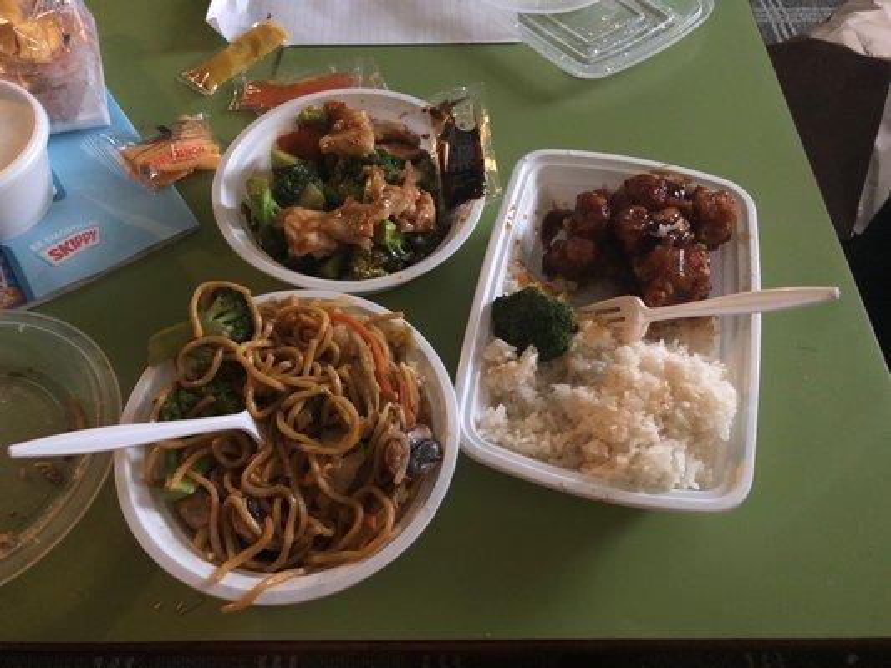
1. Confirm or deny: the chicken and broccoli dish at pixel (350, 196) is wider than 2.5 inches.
yes
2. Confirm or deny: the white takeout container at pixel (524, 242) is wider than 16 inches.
no
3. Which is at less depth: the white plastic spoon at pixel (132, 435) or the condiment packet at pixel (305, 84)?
the white plastic spoon
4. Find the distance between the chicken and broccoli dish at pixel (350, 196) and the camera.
roughly 27.8 inches
